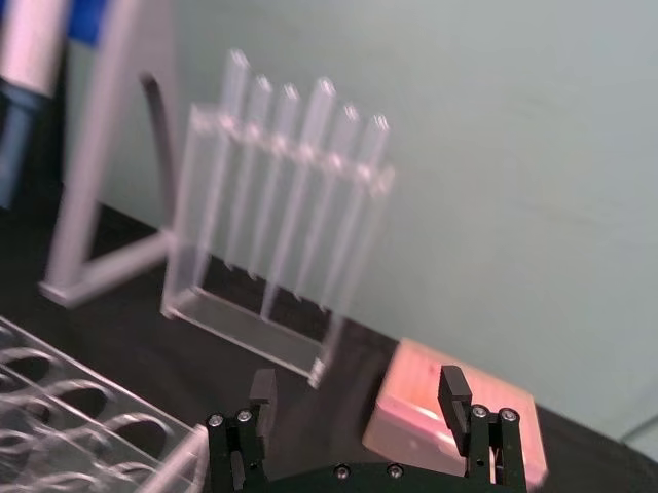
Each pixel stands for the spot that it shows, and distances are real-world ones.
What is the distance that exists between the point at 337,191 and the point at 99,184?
1.465 feet

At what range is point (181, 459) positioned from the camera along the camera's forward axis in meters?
0.17

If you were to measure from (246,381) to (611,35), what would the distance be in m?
0.62

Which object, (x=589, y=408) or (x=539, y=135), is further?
(x=589, y=408)

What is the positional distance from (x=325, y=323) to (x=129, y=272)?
205mm

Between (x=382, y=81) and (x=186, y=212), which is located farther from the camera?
(x=382, y=81)

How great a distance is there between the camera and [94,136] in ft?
1.01

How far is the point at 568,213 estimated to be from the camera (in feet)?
1.97

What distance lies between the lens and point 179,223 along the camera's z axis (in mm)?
330

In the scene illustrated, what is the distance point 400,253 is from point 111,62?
0.53 m

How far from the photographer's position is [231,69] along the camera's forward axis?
0.959 ft

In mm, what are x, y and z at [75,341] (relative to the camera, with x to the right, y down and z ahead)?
(-197, 73, 312)

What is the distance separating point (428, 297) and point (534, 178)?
0.854ft

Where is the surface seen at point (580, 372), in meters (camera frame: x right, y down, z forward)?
(0.420, 0.208, 0.668)

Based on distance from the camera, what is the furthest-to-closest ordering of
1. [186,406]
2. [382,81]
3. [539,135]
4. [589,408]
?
[589,408], [382,81], [539,135], [186,406]

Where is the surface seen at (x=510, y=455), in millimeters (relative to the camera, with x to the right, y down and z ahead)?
(56, 64, 124)

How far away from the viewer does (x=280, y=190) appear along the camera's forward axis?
2.494 ft

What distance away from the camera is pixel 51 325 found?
32.1cm

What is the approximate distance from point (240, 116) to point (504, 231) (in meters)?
0.48

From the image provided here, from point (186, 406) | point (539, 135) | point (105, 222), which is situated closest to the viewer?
point (186, 406)

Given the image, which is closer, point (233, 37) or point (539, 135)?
point (539, 135)

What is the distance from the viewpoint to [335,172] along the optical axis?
0.30m

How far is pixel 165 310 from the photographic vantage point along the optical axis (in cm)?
36.4
